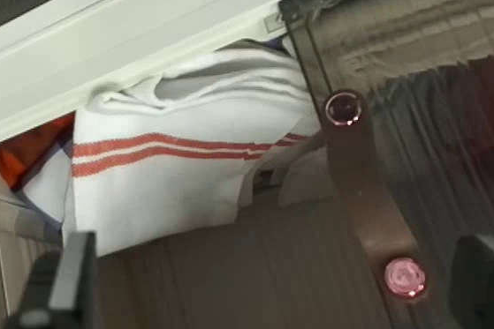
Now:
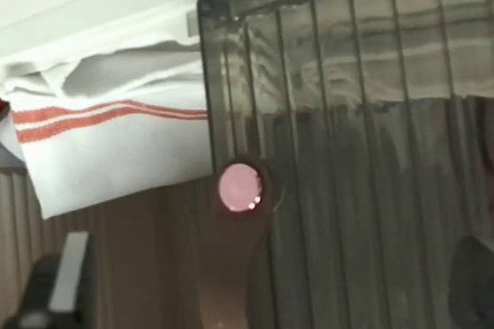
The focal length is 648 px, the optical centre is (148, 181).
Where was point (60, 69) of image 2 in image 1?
[147, 82]
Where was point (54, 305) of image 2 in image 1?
on the gripper
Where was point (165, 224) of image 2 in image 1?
[147, 305]
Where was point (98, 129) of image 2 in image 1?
[137, 169]
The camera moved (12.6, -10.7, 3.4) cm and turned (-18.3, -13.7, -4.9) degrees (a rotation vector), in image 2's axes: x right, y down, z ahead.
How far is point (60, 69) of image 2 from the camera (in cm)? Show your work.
Same point in image 1: (147, 82)
Lens distortion: small
Without the rotation = (147, 82) rotated by (18.3, 13.7, 4.9) degrees = (335, -150)
Disparity in x = 335 - 60 = 275 px
Pixels from centre = 335 - 148 = 187 px
Depth = (focal length * move right - pixels from centre * move ahead) / disparity = (648 * 12.6 - 187 * 3.4) / 275 = (8164.8 - 635.8) / 275 = 7529 / 275 = 27.4 cm
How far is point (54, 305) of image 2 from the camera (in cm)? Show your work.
Same point in image 1: it moves with the camera, so can't triangulate
Depth by eye: about 12.4 cm
